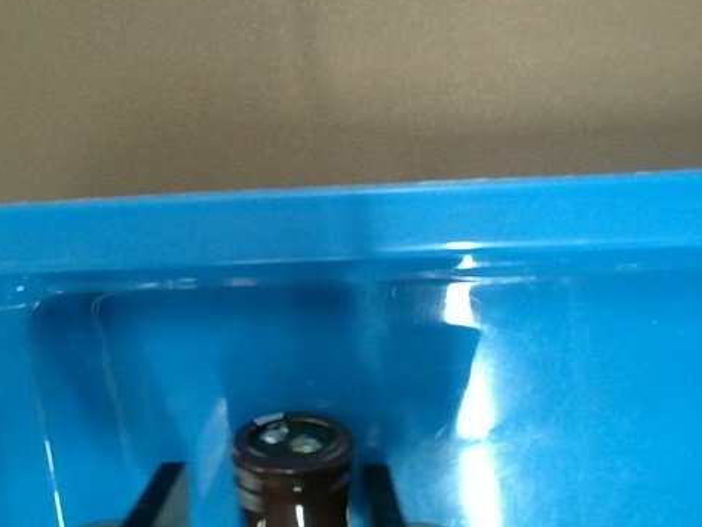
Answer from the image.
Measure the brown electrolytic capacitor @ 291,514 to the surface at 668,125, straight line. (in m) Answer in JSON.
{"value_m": 0.124}
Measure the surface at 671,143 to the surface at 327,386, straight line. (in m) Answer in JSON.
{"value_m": 0.101}
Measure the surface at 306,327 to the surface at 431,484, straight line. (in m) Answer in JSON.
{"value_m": 0.055}
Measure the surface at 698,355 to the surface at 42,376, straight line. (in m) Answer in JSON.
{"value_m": 0.168}
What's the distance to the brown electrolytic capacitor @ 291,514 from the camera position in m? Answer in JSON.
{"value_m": 0.124}
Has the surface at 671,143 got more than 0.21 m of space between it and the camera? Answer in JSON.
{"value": false}
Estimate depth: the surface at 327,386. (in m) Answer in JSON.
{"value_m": 0.147}
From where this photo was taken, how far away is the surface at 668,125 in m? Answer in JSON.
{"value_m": 0.140}
